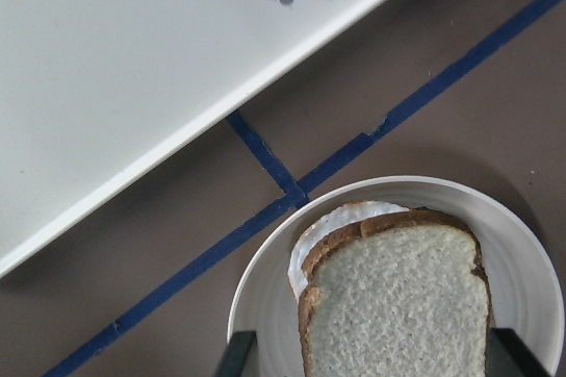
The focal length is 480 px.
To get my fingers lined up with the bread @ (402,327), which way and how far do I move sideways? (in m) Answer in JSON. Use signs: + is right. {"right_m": 0.02}
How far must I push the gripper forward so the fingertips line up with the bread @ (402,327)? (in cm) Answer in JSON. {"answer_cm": 9}
